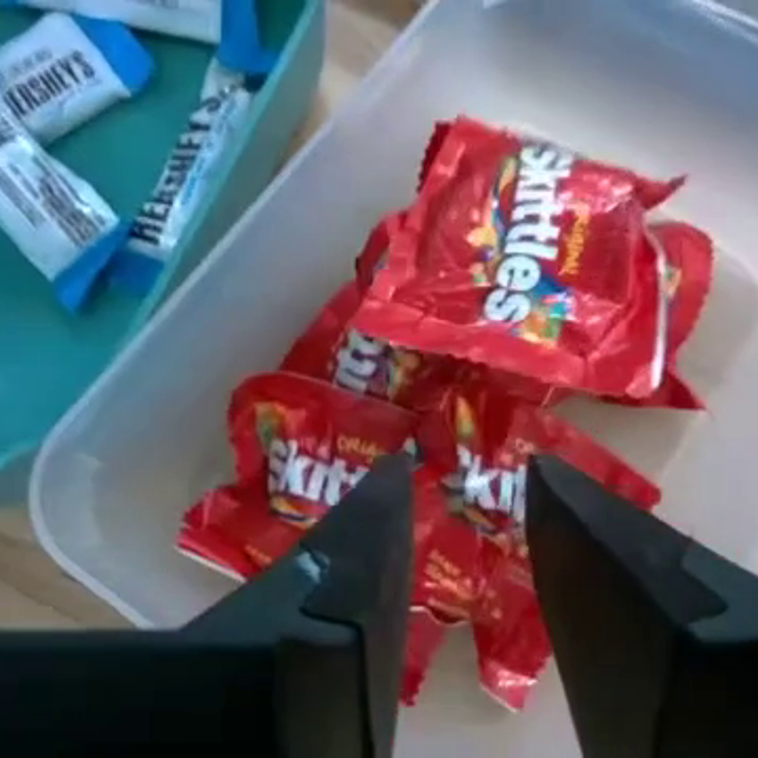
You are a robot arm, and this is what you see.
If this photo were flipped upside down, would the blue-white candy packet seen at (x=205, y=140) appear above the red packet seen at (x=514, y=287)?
no

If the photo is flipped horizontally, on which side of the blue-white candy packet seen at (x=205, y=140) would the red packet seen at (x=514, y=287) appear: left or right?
left

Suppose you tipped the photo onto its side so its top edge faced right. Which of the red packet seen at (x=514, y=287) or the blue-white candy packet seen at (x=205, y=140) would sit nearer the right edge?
the blue-white candy packet

